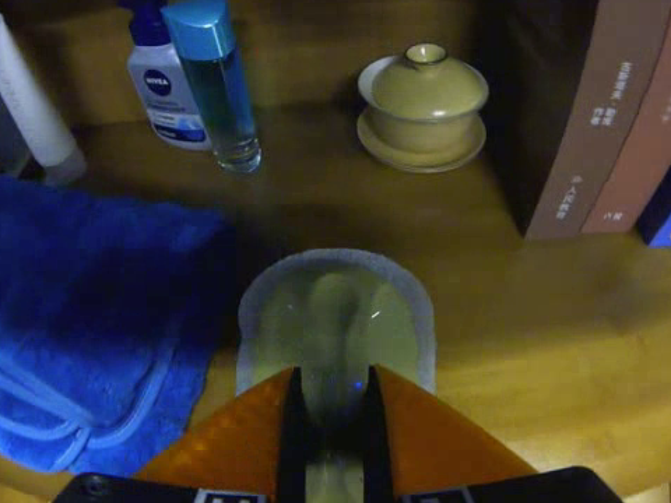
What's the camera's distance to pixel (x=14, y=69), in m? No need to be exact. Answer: Roughly 0.23 meters from the viewpoint.
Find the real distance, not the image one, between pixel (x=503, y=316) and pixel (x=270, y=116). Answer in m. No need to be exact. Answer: roughly 0.25 meters
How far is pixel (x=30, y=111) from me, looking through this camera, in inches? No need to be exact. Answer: Roughly 10 inches.
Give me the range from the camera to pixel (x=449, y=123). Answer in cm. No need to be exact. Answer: It's 25 centimeters away.
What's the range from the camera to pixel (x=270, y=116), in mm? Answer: It's about 350 millimeters away.
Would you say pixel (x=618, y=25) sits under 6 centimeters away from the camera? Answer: No
